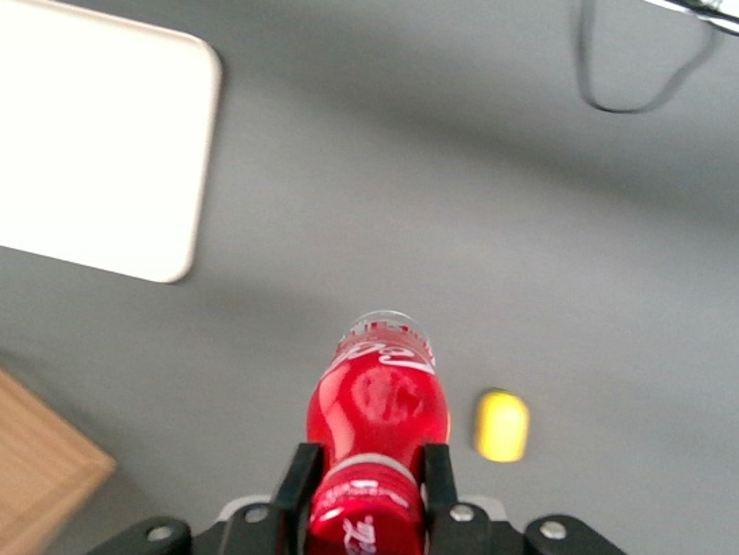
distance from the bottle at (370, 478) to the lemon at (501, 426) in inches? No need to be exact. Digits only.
19
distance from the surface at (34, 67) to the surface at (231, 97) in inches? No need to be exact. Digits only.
8
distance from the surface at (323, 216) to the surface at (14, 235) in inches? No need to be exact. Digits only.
14
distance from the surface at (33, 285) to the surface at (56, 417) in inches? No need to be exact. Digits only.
6
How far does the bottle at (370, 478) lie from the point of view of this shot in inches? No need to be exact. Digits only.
5
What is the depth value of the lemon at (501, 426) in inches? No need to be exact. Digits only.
22
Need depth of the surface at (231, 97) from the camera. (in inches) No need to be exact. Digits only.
23
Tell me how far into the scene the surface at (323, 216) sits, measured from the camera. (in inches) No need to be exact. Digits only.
23
